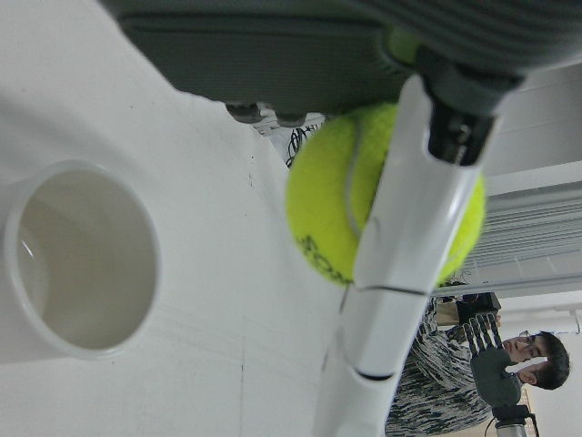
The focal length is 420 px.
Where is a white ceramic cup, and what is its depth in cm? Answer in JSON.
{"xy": [79, 254], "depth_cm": 26.2}
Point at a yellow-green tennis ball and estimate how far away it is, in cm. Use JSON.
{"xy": [320, 196], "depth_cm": 10.9}
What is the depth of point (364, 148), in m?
0.102
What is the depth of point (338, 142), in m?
0.106
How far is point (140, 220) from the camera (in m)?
0.239
